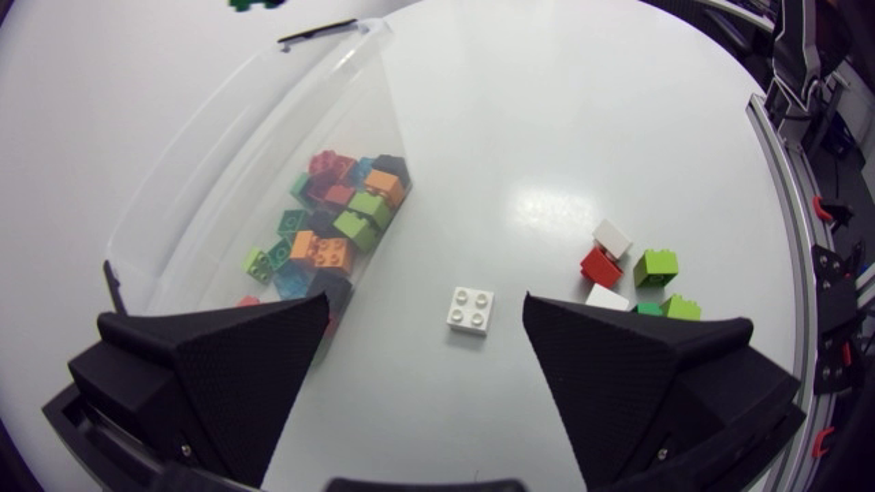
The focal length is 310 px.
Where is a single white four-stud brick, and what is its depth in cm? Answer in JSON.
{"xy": [470, 308], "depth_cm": 23.3}
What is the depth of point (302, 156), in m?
0.18
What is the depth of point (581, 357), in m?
0.06
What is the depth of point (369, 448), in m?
0.20
